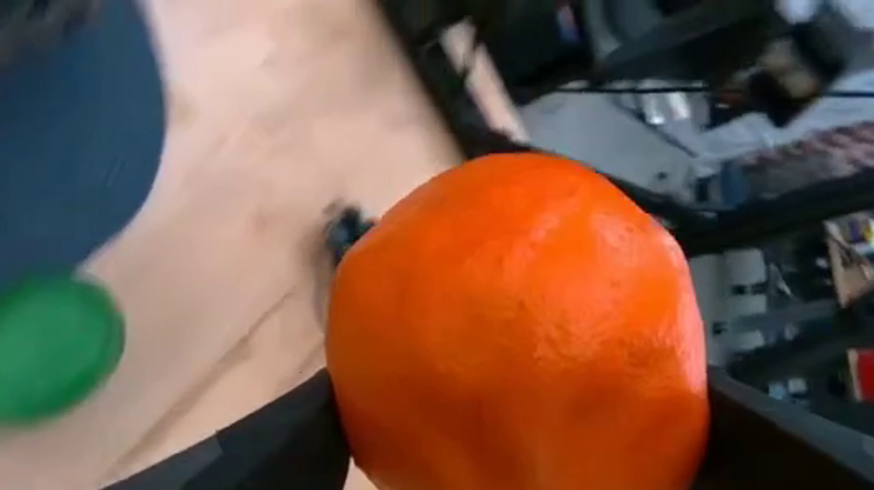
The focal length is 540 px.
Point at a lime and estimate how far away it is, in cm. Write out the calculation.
Position in the image: (30, 347)
Edges: (0, 296), (65, 413)
Apparent size = √((65 − 0)² + (413 − 296)²) = 134 px
Actual size ≈ 6.1 cm
Depth = focal length × actual size ÷ apparent size = 540 × 6.1 ÷ 134 = 24.6 cm
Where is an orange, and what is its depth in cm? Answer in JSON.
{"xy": [516, 360], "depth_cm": 7.7}
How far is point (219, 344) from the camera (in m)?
0.375
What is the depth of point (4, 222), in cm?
29.1
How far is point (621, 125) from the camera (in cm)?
395.4
